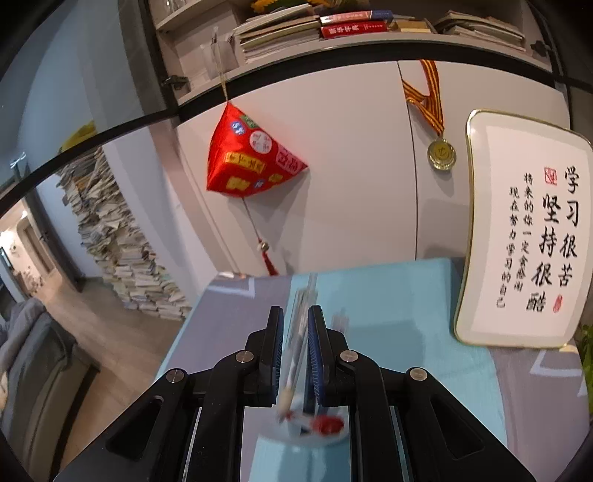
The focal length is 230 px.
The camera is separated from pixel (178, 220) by 0.54 m.
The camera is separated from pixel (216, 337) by 0.30 m.
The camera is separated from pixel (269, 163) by 0.38 m.
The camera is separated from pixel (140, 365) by 0.90 m.
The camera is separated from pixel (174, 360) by 0.27 m.
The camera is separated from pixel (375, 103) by 0.34 m.
